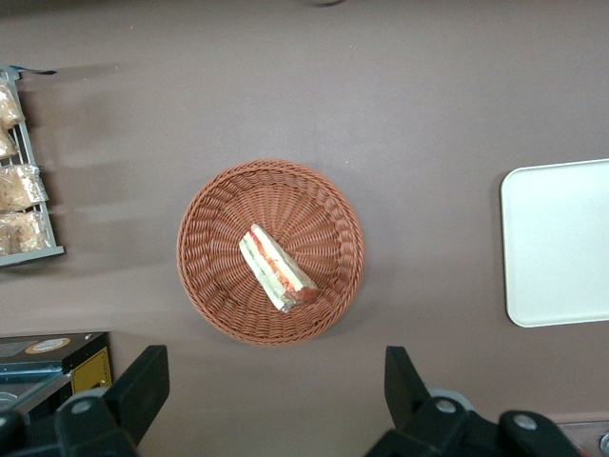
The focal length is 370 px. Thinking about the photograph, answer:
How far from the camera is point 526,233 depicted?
60.3cm

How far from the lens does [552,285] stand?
60.9 cm

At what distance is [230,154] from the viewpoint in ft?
2.00

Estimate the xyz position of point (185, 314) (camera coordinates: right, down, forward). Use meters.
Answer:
(-0.212, 0.141, 0.639)

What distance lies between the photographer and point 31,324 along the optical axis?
651 mm

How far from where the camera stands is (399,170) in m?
0.60

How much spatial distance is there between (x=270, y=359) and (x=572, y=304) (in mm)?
516

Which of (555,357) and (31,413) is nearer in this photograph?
(31,413)

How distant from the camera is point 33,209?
1.988 ft

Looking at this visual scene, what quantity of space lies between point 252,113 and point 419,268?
0.38 meters

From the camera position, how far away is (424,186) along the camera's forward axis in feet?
1.98

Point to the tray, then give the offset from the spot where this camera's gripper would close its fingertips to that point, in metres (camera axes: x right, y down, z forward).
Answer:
(557, 242), offset (0.423, -0.038, 0.439)

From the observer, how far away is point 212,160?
0.61 metres

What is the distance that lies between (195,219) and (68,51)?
0.35 meters

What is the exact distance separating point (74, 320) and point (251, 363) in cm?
32.2

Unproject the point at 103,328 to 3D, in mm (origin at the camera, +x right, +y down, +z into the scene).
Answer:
(-360, 168, 647)

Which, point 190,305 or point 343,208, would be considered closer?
point 343,208

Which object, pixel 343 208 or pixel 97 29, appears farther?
pixel 97 29
